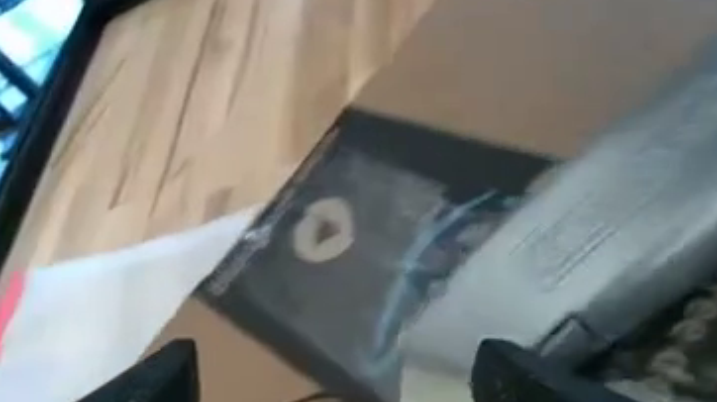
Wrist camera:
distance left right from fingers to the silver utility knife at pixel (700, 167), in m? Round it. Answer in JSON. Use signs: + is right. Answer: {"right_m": 0.07}
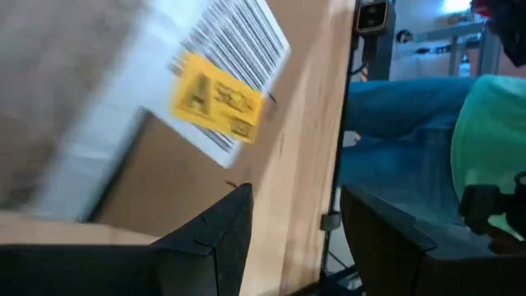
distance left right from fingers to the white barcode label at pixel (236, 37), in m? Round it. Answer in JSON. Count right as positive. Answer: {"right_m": -0.04}
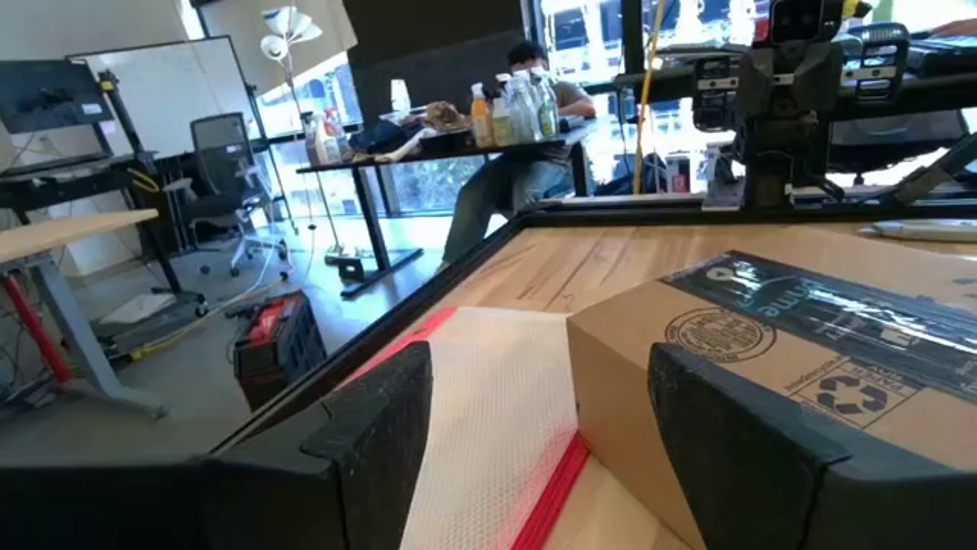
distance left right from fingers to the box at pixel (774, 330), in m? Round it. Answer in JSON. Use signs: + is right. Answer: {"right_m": 0.13}
